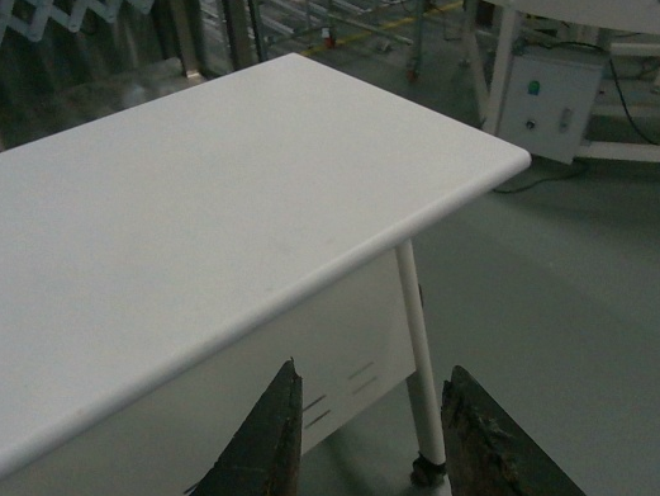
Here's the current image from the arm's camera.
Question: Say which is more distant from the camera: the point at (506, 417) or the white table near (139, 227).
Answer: The white table near (139, 227).

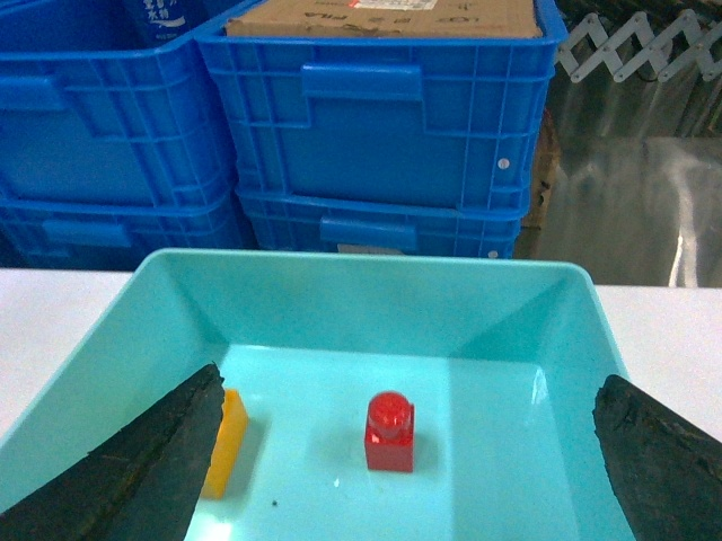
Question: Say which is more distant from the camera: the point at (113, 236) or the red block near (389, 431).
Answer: The point at (113, 236).

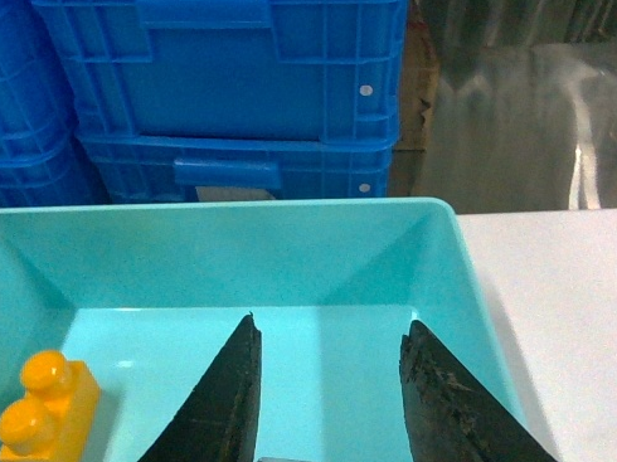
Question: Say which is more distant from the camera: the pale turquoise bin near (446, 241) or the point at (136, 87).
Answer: The point at (136, 87).

